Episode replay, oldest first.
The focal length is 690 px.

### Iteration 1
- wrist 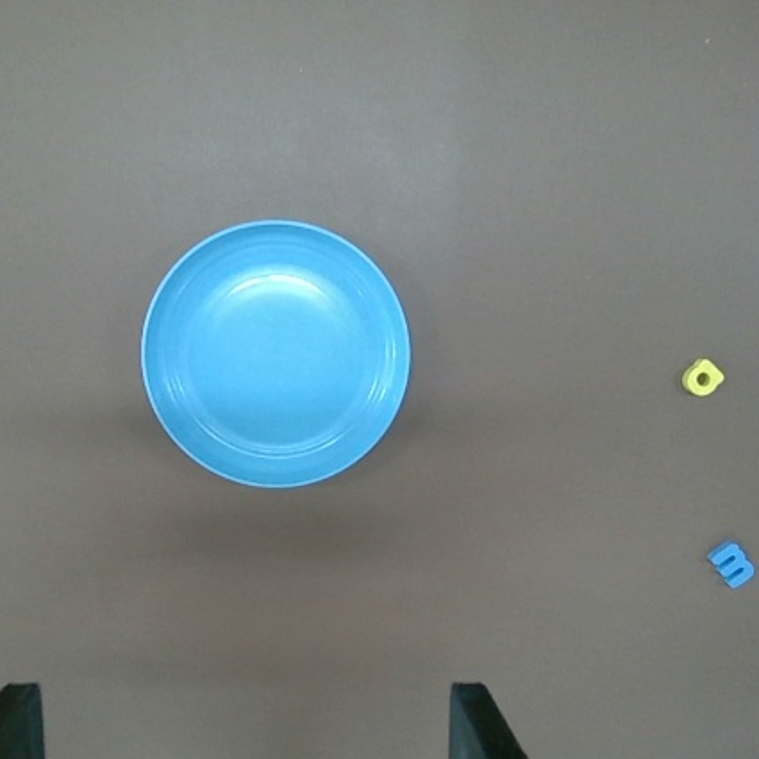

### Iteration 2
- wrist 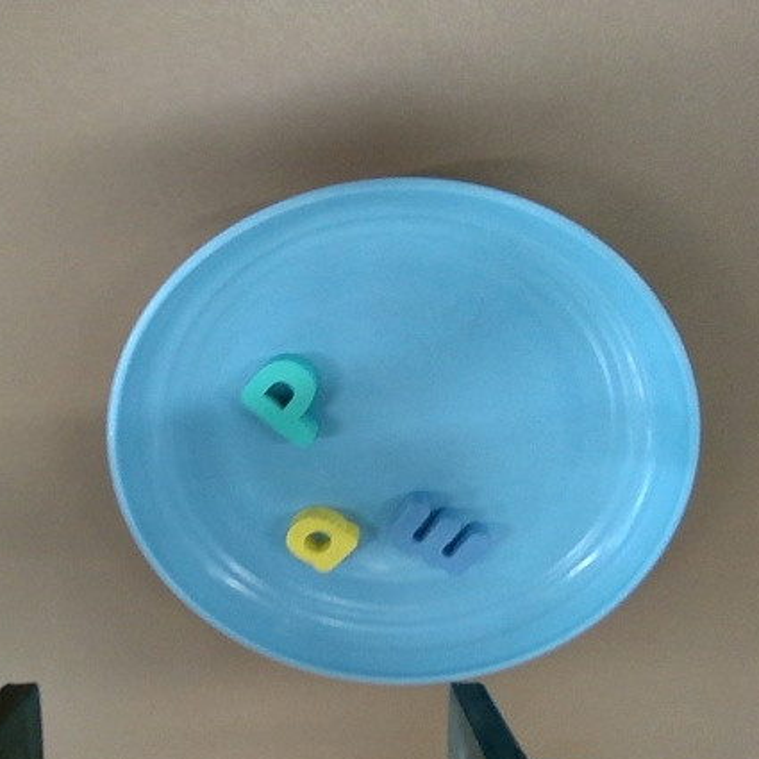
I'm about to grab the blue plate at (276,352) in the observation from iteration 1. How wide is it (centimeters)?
The blue plate at (276,352) in the observation from iteration 1: about 19.7 cm.

